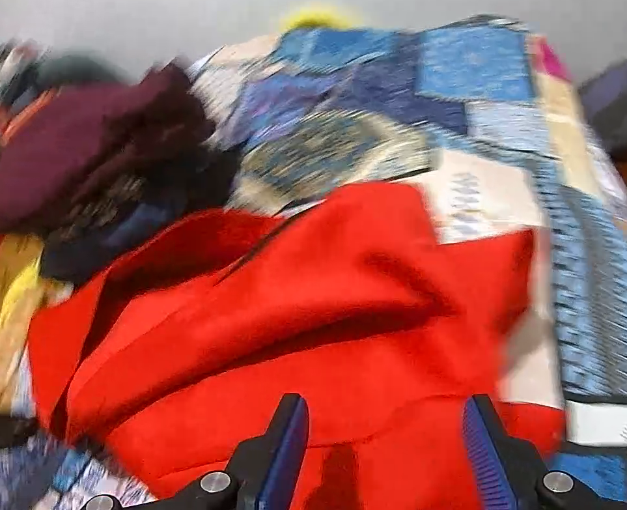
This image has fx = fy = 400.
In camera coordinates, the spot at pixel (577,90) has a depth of 1.198 meters.
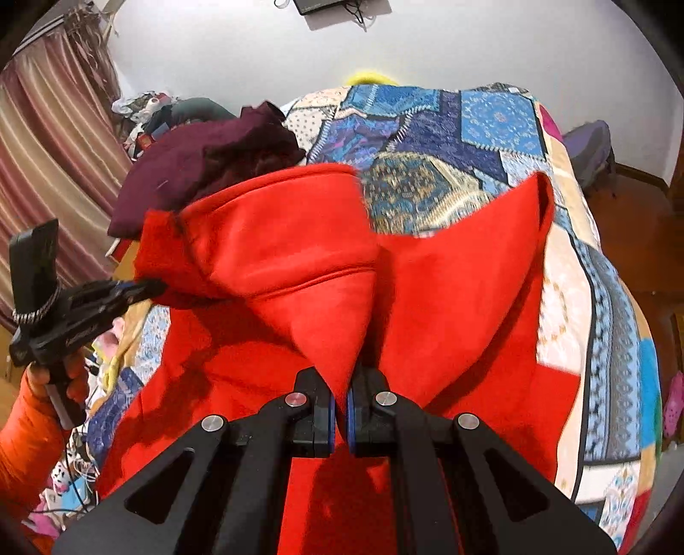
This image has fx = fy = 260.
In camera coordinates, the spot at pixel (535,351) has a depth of 0.140 meters.
